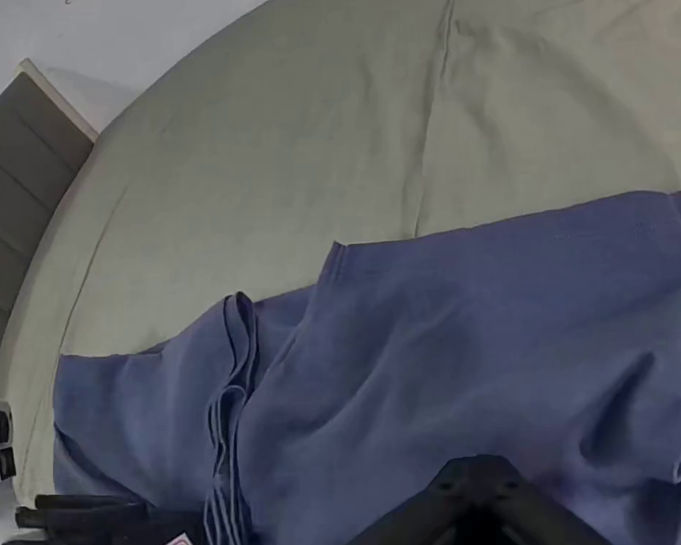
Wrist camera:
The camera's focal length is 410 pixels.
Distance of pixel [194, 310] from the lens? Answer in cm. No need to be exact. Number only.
30
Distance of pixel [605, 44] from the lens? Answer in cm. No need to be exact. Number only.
23
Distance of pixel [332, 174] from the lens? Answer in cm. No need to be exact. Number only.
29
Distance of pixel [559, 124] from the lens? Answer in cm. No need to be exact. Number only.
21
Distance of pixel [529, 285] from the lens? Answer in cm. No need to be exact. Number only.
14
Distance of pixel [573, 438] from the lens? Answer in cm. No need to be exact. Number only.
11
